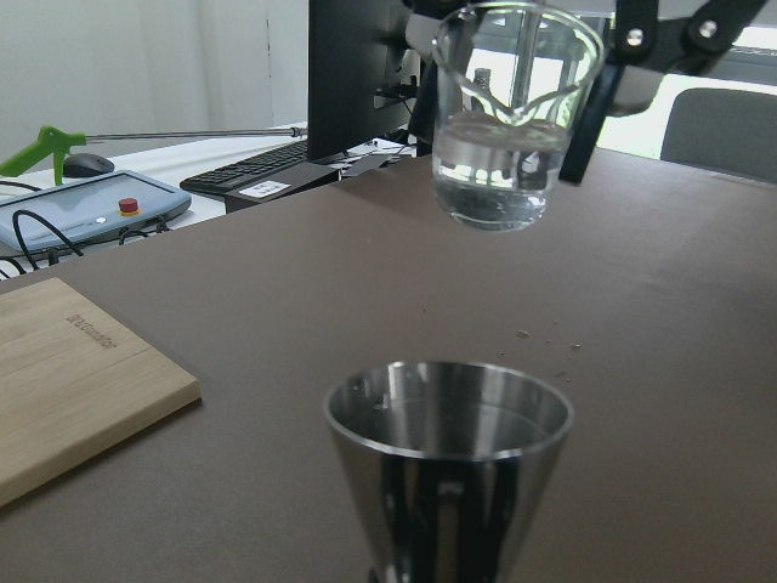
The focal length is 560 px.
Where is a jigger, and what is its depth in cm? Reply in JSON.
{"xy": [449, 446], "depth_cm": 13.8}
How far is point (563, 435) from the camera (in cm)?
10.8
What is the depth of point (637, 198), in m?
0.89
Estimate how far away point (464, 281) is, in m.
0.61
